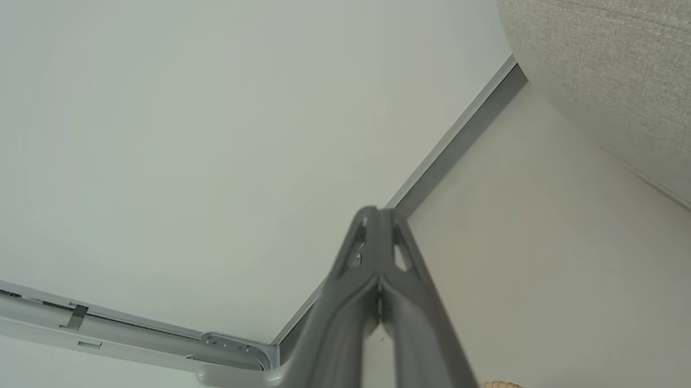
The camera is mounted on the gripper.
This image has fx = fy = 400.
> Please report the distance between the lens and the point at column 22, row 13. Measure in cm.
50 cm
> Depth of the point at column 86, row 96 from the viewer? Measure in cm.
58 cm
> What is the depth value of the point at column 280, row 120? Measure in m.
0.66 m
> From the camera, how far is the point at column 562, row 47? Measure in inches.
11 in
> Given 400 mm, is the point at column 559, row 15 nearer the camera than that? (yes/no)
yes
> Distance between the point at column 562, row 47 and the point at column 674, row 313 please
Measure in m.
0.33 m
